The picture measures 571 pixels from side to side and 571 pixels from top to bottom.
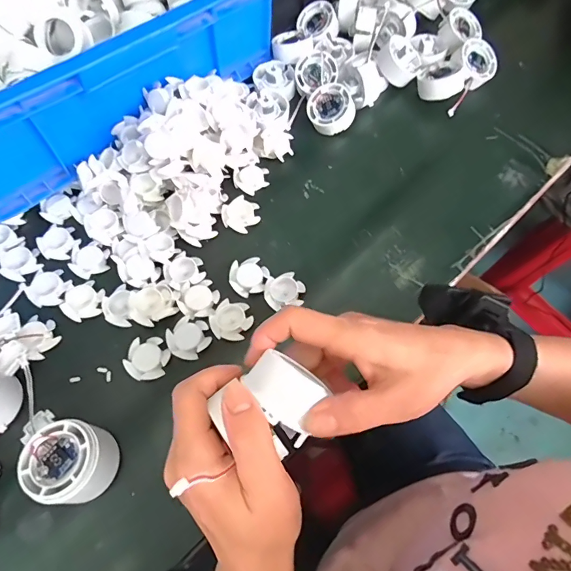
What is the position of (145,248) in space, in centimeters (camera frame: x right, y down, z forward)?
(-14.3, -3.8, 41.3)

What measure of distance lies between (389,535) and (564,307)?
3.856 feet

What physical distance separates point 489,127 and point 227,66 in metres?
0.335

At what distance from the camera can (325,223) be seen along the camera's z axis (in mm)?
450

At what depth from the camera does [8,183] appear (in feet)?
1.357

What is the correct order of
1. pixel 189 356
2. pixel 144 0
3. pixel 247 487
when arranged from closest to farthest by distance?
pixel 247 487 → pixel 189 356 → pixel 144 0

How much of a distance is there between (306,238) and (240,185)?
0.101m

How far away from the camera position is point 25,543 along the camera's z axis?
1.070 feet

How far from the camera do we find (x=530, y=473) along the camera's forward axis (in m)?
0.240

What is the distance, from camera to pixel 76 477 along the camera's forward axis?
0.978ft

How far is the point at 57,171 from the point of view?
17.28 inches

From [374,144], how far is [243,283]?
0.242 m

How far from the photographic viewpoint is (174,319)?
0.401m

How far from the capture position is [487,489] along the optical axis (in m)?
0.248

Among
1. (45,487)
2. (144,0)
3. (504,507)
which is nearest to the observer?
(504,507)

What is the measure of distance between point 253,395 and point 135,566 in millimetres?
219

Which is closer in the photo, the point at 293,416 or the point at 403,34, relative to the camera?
the point at 293,416

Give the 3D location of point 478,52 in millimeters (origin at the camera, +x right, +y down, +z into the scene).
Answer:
(244, -294, 510)

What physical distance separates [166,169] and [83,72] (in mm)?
112

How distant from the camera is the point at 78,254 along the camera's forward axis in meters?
0.428

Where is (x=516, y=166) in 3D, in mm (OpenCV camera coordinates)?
(273, -141, 478)

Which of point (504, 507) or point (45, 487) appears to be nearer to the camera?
point (504, 507)
